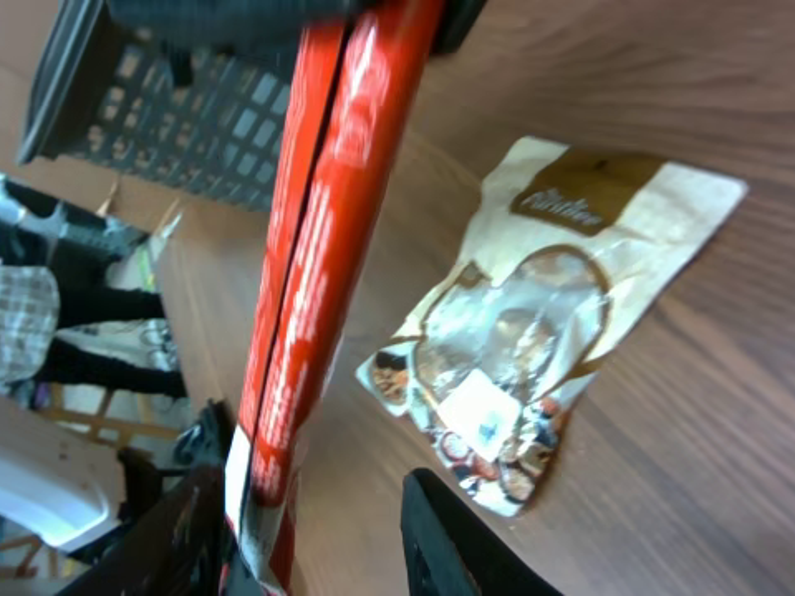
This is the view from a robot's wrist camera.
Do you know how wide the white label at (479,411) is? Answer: 4.4cm
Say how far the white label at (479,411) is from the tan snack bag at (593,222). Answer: 13.0cm
